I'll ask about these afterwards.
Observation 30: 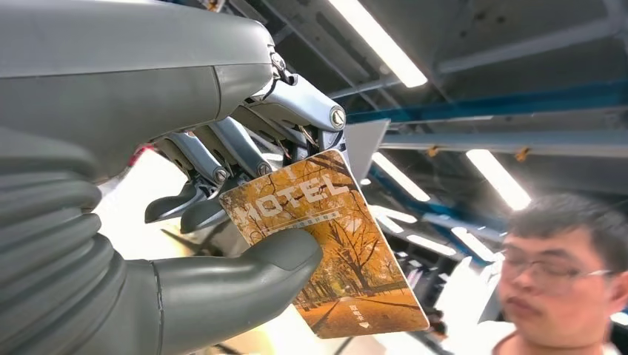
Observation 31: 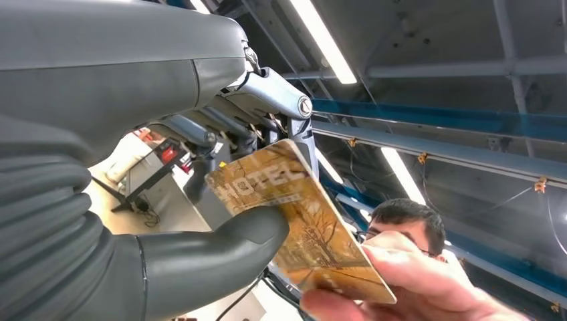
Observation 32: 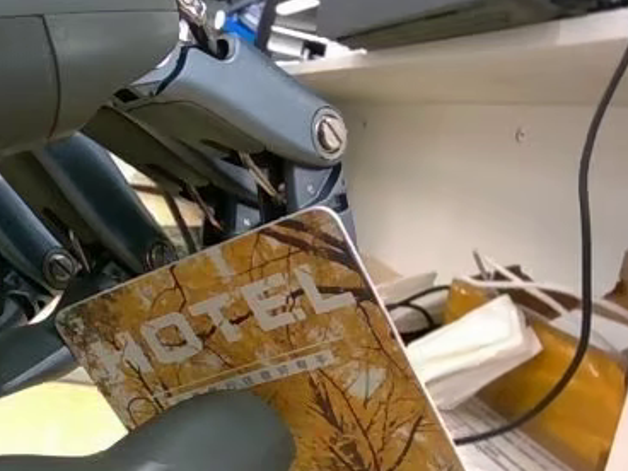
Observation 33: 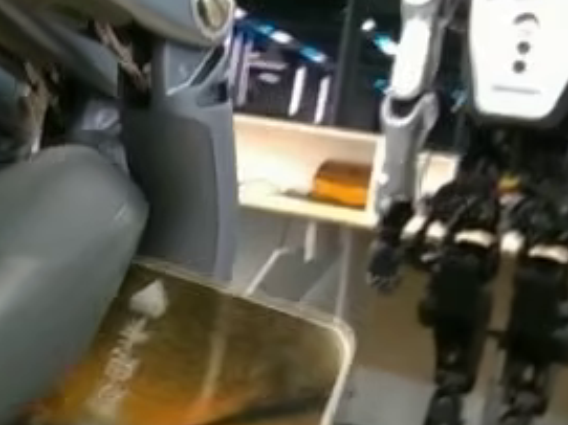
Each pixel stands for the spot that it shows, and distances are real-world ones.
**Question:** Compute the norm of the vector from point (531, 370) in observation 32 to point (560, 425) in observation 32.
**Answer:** approx. 0.04 metres

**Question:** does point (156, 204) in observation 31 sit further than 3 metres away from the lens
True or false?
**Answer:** false

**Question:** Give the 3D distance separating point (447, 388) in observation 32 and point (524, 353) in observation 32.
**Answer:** approx. 0.05 metres

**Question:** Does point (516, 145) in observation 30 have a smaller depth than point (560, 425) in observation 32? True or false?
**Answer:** false

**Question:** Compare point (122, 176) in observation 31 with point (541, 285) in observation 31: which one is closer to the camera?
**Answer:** point (122, 176) in observation 31

